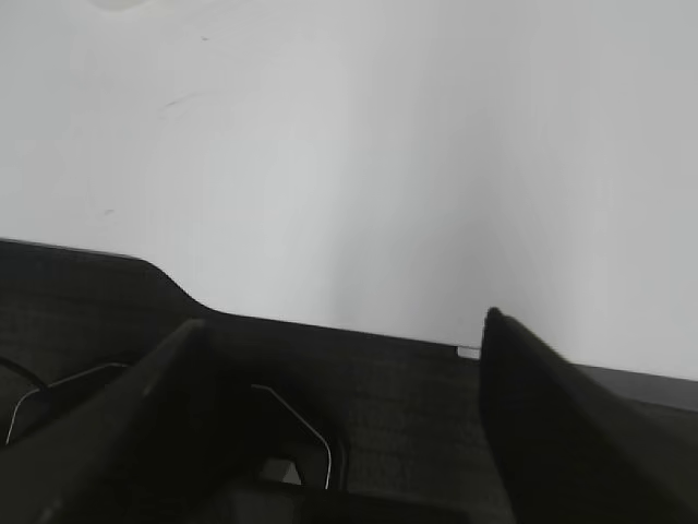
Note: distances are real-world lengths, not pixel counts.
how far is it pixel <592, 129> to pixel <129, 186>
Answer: Somewhere around 284 mm.
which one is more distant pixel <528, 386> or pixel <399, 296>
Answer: My answer is pixel <399, 296>.
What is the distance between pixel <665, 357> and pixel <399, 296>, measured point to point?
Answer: Around 151 mm.
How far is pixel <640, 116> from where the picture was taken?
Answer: Roughly 329 mm from the viewpoint.
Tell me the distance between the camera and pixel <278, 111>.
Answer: Estimated at 335 mm.
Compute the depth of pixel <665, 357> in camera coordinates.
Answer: About 300 mm.
